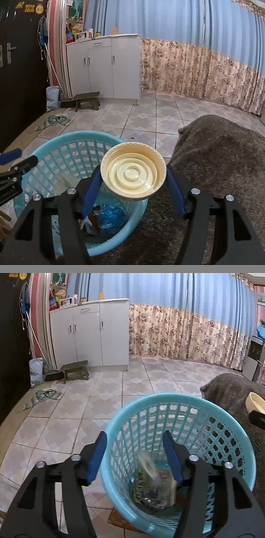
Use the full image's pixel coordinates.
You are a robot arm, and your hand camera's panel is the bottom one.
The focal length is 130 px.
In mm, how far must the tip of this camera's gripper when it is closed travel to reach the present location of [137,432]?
128

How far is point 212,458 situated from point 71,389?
1.336 m

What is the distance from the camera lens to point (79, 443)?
2.373 ft

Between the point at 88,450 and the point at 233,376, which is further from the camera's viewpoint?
the point at 233,376

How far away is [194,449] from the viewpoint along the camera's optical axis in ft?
0.915

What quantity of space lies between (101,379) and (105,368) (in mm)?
234

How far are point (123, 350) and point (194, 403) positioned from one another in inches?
54.74

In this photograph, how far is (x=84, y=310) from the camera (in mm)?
1051

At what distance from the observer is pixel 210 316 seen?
60.74 inches

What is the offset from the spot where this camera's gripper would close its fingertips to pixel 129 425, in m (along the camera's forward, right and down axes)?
(0.094, -0.006, 0.003)

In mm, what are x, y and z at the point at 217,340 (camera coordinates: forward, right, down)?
(1841, 1675, -1276)

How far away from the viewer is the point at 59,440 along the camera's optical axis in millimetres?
718

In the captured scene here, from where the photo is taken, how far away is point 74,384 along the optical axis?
4.247 ft

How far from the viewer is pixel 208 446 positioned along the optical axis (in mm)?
243

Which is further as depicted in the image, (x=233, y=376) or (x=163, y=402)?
(x=233, y=376)

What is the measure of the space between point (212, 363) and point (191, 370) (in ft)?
2.989

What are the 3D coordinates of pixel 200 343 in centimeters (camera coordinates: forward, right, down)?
(191.7, 128.9, -116.6)

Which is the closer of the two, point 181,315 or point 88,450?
point 88,450

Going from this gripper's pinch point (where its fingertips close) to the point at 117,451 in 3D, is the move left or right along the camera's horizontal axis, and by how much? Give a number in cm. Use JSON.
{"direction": "left", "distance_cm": 2.5}

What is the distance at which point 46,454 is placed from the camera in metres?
0.621

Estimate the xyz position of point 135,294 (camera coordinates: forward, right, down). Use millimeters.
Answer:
(1393, 39, -1711)

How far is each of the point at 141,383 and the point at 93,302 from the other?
110.3cm

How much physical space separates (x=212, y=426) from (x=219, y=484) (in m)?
0.212

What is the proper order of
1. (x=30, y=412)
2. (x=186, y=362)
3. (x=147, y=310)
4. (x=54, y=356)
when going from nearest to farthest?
(x=30, y=412) < (x=54, y=356) < (x=147, y=310) < (x=186, y=362)

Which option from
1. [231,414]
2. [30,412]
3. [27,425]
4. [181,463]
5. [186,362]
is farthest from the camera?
[186,362]

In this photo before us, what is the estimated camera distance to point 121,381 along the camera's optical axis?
1366mm

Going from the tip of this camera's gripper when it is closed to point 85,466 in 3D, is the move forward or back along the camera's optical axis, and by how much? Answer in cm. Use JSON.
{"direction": "back", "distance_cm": 6.0}
